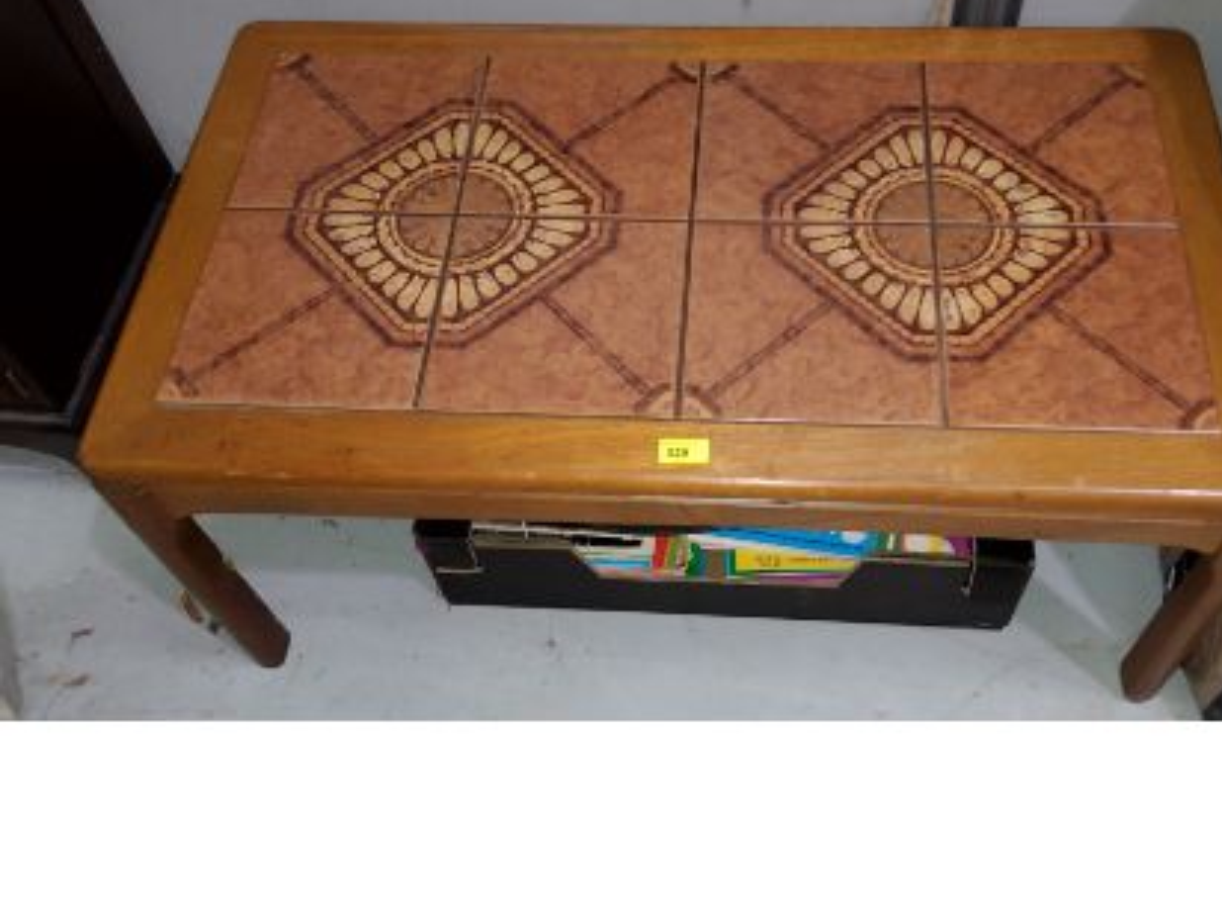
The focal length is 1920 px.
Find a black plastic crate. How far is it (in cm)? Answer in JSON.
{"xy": [849, 597], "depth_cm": 185.9}
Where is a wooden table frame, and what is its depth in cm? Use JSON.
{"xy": [748, 461], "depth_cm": 151.3}
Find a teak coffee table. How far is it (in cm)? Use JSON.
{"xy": [707, 301], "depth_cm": 159.8}
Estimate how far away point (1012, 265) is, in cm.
160.1
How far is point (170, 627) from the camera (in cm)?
193.7
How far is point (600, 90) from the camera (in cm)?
173.0
